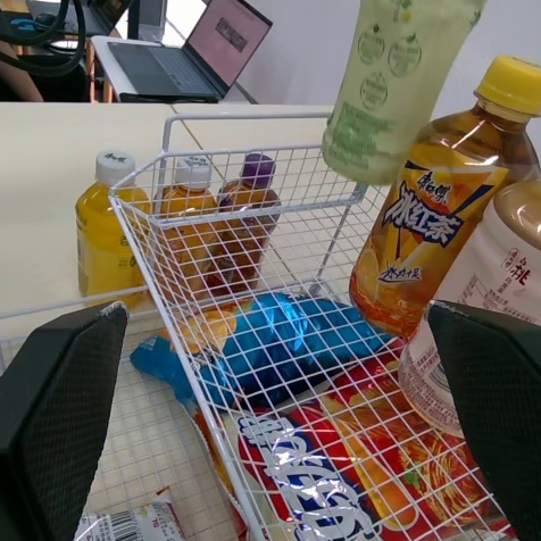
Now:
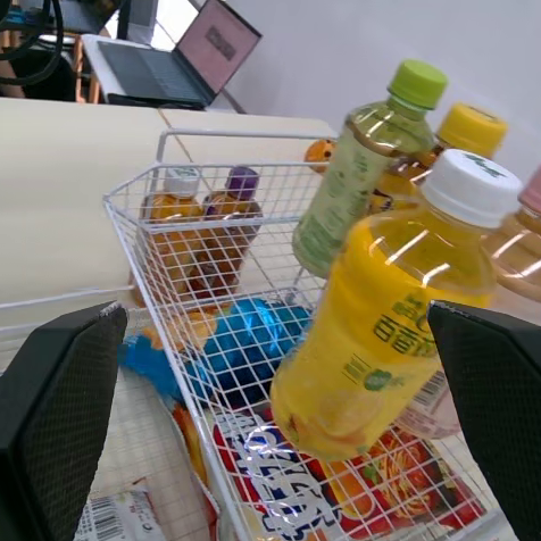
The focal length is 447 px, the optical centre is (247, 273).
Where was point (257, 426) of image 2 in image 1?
[284, 431]
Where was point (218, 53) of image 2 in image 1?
[229, 46]
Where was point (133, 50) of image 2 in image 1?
[143, 48]
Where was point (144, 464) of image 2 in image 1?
[167, 472]
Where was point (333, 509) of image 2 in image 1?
[374, 524]
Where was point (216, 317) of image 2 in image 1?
[235, 315]
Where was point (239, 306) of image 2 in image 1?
[259, 301]
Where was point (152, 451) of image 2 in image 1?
[175, 459]
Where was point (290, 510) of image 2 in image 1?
[325, 523]
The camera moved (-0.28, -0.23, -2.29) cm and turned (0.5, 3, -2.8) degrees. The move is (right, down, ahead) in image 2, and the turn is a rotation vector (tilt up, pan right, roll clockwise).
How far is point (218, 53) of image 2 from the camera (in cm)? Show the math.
Match in image 1: (229, 46)
Lens distortion: small
Without the rotation = (229, 46) rotated by (-0.5, -3, 2.8) degrees = (217, 49)
Parallax in y = 49 - 53 = -4 px, too small to triangulate
Depth ≈ 117.0 cm
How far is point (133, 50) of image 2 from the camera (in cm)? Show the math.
Match in image 1: (143, 48)
Lens distortion: small
Without the rotation = (143, 48) rotated by (-0.5, -3, 2.8) degrees = (130, 45)
Parallax in y = 45 - 50 = -5 px, too small to triangulate
Depth ≈ 125.8 cm
